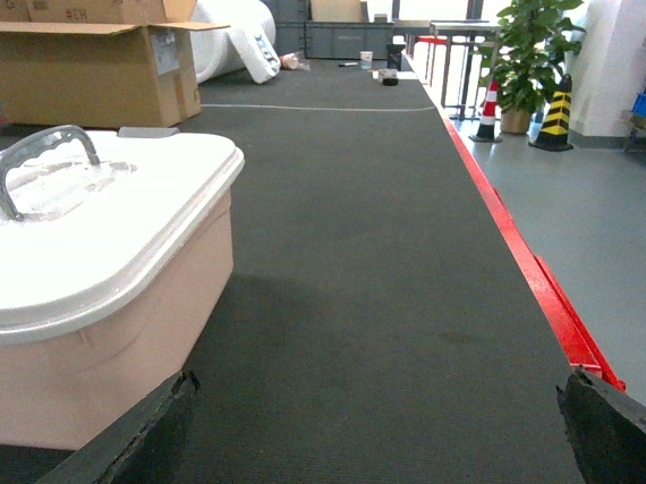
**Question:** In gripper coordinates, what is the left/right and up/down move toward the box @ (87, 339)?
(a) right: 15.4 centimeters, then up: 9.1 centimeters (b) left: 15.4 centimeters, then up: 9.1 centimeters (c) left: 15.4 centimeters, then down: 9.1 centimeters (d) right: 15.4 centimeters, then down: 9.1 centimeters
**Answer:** (c) left: 15.4 centimeters, then down: 9.1 centimeters

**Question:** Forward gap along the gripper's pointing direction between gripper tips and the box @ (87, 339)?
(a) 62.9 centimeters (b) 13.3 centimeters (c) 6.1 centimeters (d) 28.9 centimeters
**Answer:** (b) 13.3 centimeters

